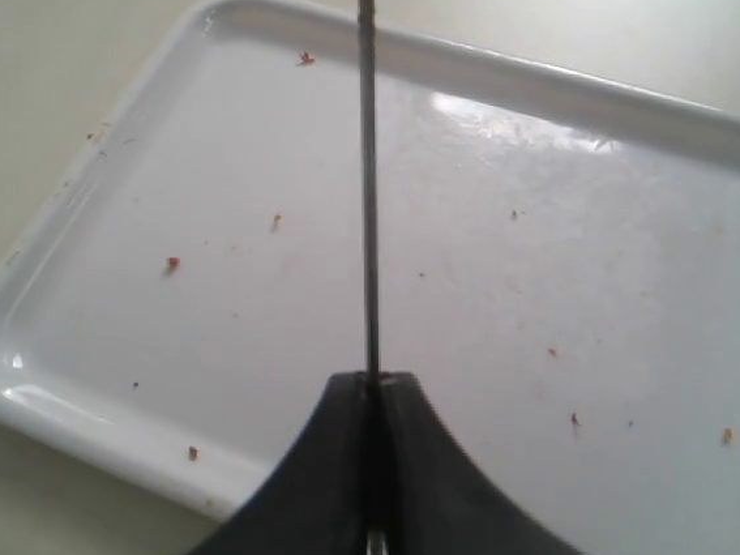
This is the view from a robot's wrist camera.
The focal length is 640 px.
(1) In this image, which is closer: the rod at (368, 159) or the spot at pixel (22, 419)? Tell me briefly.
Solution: The spot at pixel (22, 419) sits closer.
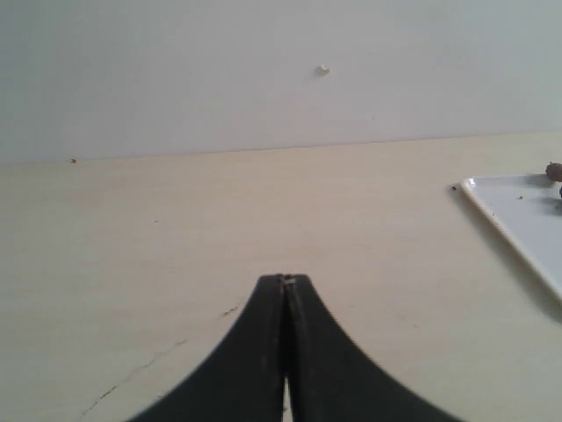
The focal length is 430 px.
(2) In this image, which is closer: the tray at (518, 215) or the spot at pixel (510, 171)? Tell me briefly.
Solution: The tray at (518, 215) sits closer.
